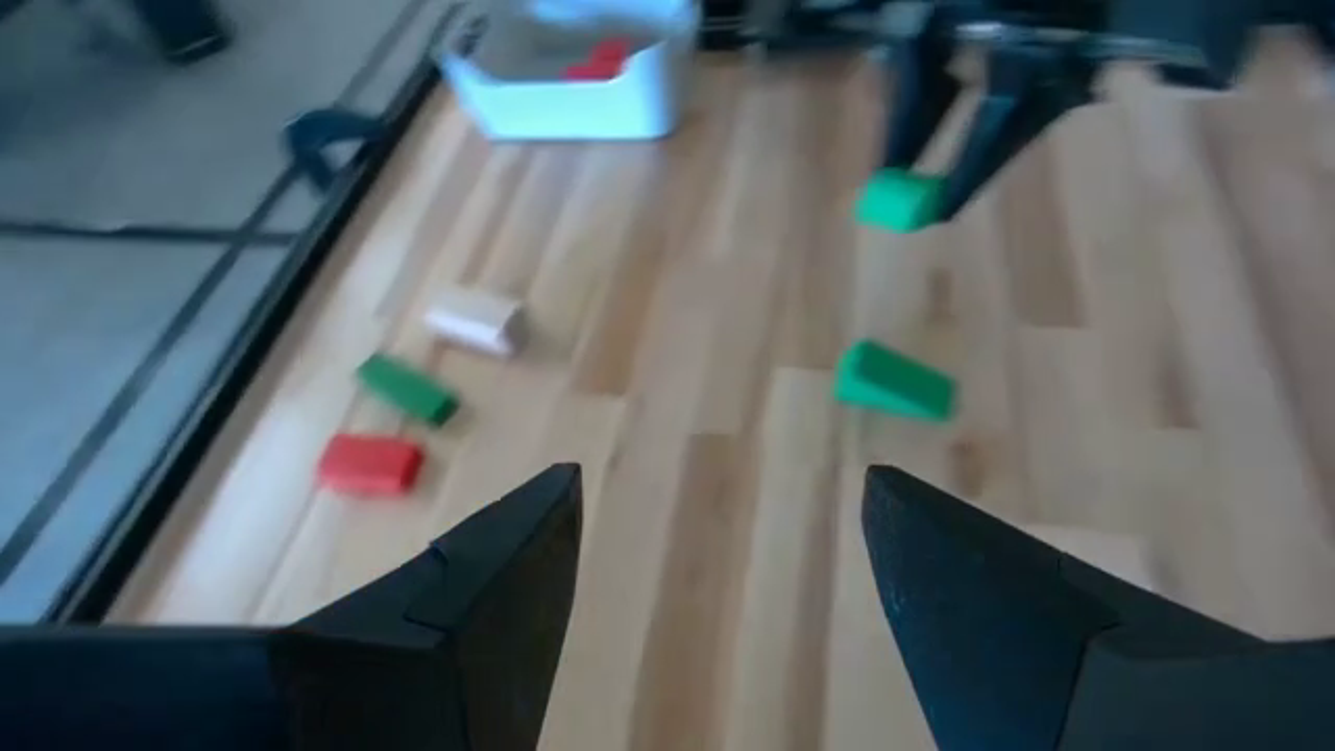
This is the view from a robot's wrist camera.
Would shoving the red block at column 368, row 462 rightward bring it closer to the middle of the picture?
yes
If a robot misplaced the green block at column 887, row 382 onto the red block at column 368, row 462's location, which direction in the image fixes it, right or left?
right
